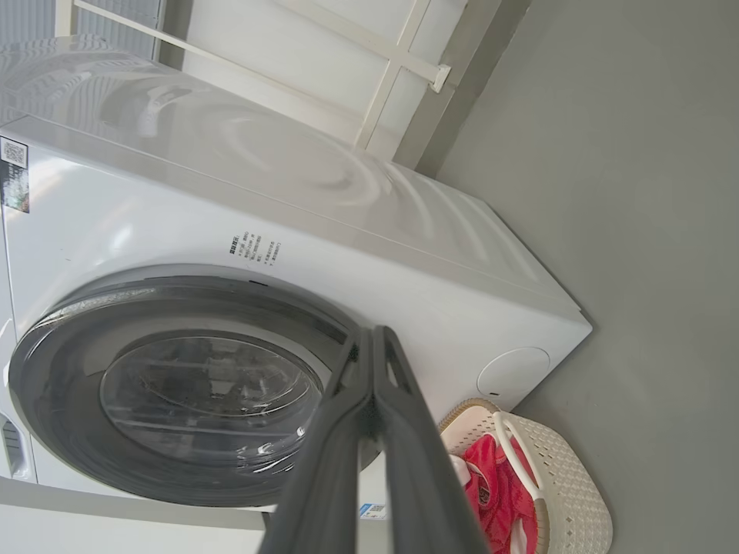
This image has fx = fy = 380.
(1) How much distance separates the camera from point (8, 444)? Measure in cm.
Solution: It's about 49 cm away.
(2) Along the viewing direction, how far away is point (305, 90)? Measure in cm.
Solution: Approximately 119 cm.
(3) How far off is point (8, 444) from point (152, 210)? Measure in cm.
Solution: Roughly 45 cm.
